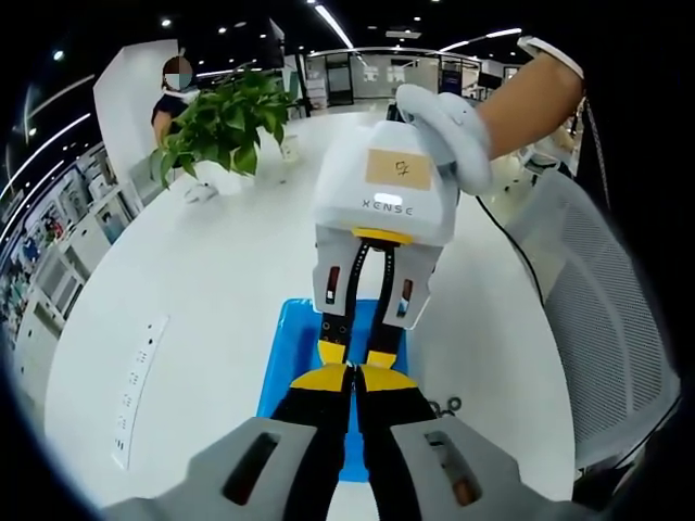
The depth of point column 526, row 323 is 22.9 centimetres.
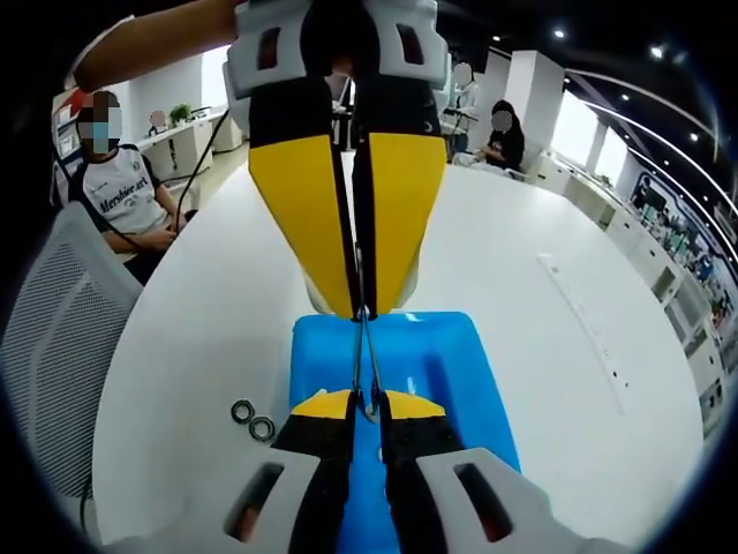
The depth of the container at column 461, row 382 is 15.7 centimetres.
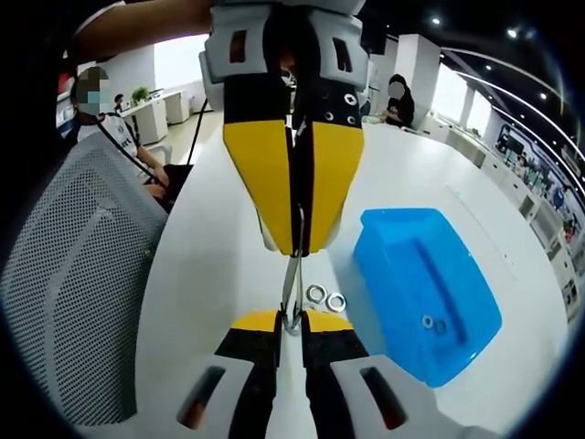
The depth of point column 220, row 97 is 5.8 centimetres.
